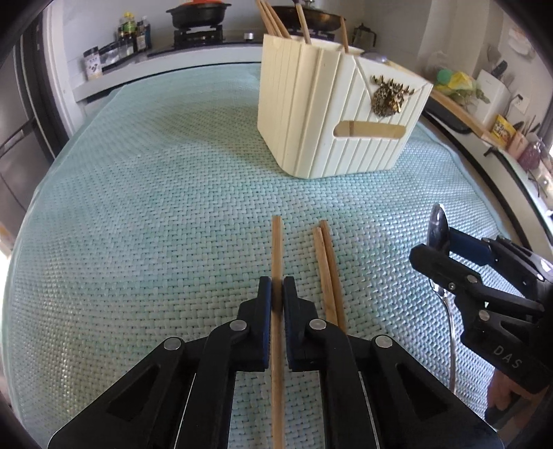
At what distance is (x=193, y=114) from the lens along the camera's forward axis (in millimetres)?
267

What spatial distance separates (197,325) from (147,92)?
47.8cm

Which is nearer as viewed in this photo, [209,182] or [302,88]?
[302,88]

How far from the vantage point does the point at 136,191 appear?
17.7 centimetres

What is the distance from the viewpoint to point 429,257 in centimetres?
10.6

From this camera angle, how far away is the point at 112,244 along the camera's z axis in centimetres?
14.2

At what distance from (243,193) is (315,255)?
0.08m

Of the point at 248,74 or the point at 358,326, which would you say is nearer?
the point at 358,326

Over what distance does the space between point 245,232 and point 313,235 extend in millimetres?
53

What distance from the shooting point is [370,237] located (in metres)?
0.17

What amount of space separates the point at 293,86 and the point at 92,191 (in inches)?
9.08

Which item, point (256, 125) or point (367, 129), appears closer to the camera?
point (367, 129)

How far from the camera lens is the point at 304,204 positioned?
18.3cm

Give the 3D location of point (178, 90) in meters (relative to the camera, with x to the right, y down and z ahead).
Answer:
(-0.193, -0.276, 0.329)

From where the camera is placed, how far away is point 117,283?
0.412 feet

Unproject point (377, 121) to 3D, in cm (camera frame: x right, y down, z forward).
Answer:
(9.3, -9.7, 15.8)

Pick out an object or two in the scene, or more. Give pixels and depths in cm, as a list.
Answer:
- single wooden chopstick (277,249): 14.1 cm
- spoon (439,228): 11.2 cm
- teal woven mat (156,214): 16.4 cm

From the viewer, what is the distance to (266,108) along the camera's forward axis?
0.20 meters
